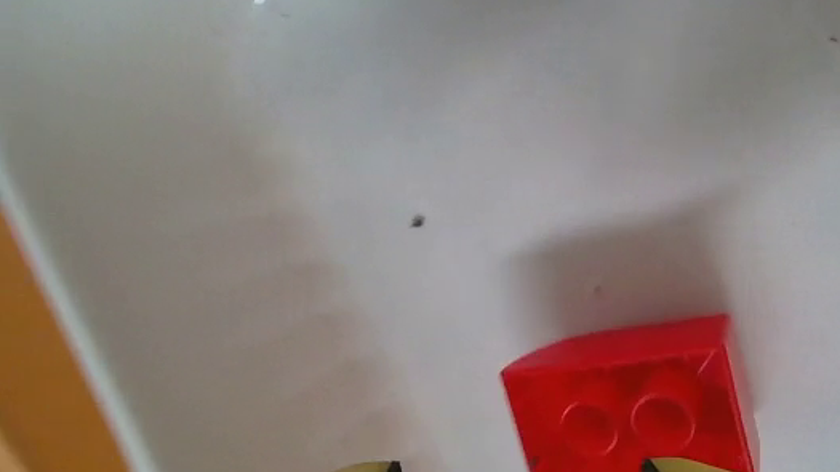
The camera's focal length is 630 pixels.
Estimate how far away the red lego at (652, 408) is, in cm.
13.1
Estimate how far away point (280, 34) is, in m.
0.158
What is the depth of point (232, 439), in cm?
13.8
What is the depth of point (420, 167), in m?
0.159
